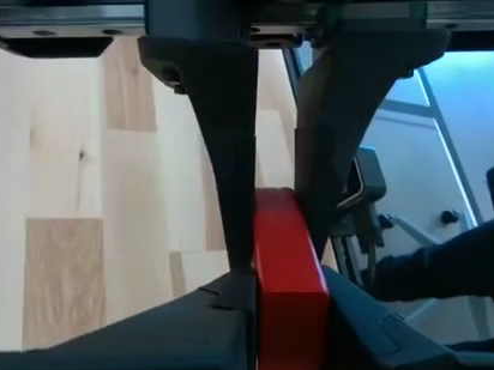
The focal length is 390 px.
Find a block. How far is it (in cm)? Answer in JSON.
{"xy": [288, 301], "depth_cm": 8.2}
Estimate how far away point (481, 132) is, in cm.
182.1
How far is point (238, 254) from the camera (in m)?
0.120
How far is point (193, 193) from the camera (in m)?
0.304
